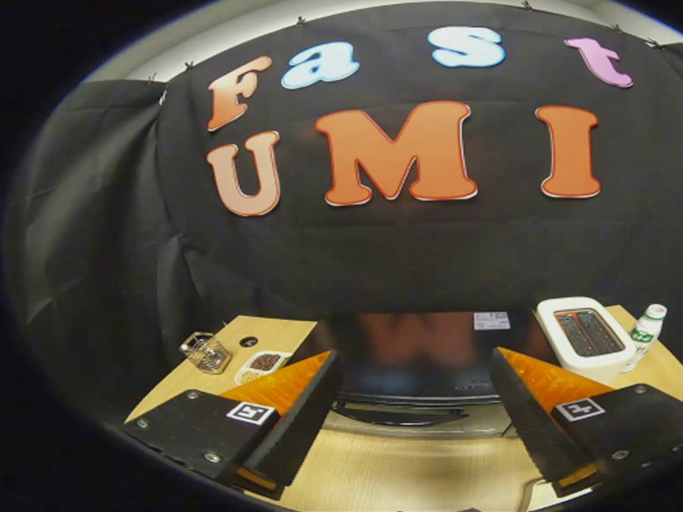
Q: Find out if the white pop-up toaster at (584, 337) is farther than 67cm from the camera
A: No
Q: Is the distance from the camera to the point at (518, 268) smaller than the distance from the camera to the small bottle at (645, 333)?
A: No
Q: Determine whether the point at (586, 189) is located at a distance greater than 20cm from the camera.
A: Yes
Q: What's the range from the camera to the food dish at (263, 363), in centimetres? Reply in plain English.
A: Estimated at 70.4cm.
Q: If you measured from the camera, would the point at (641, 202) or the point at (611, 104) be closer? Reply in plain English.
A: The point at (611, 104) is nearer the lens.
Q: How distant is the point at (611, 104) from the food dish at (263, 363), in centimetres? Reply in plain English.
A: Close to 120.6cm.
Q: I'd like the distance from the camera to the point at (579, 245). Give it in centimetres. Reply in plain English.
A: About 54.6cm.
Q: Is the point at (563, 177) nearer the camera than the point at (381, 438) is?
A: No
